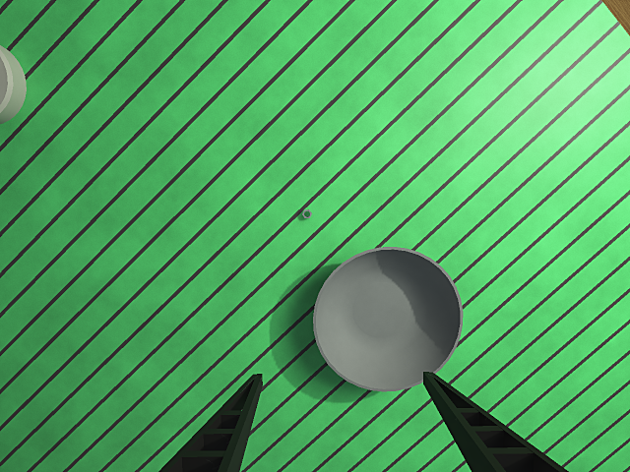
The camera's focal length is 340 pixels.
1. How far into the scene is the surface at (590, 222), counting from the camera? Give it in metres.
0.404 metres.
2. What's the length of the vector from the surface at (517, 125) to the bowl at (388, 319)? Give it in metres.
Around 0.266 metres, point to point.
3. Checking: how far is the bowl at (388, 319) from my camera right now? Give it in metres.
Its depth is about 0.410 metres.
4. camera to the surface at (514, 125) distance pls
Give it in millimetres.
I'd say 390 millimetres.
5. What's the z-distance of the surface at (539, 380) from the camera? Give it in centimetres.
It's about 42.6 centimetres away.
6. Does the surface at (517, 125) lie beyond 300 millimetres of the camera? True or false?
True
